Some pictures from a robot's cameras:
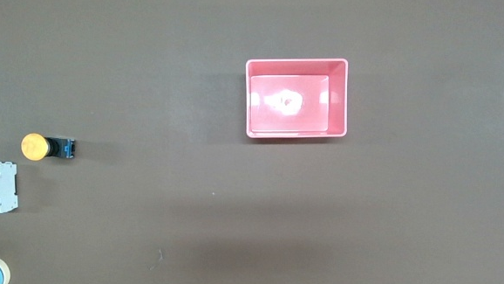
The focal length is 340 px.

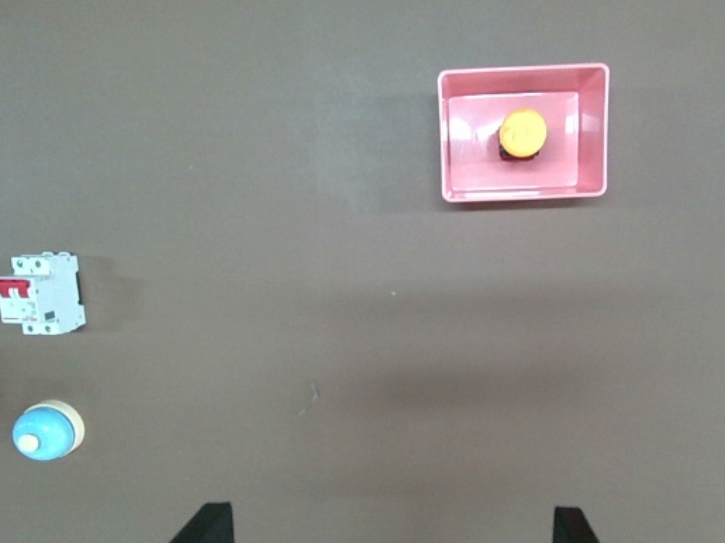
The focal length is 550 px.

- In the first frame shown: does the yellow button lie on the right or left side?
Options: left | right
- left
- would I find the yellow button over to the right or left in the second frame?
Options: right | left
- right
